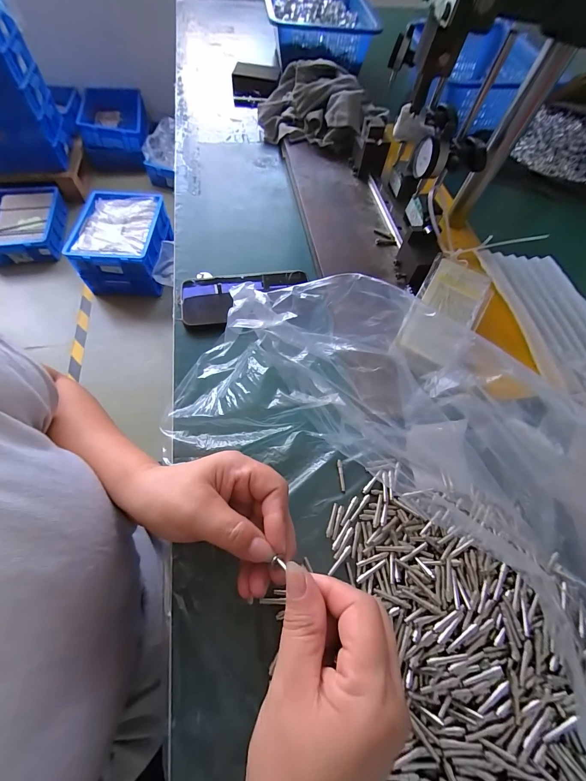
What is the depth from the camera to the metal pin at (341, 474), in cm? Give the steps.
Edge pixels: (339, 459), (342, 492)
Actual size across the line of sight ≈ 3.2 cm
Size in the image = √((342 - 339)² + (492 - 459)²) = 33 px
Focal length ≈ 310 px
Distance = focal length × actual size / size in the image = 310 × 3.2 / 33 = 30.1 cm
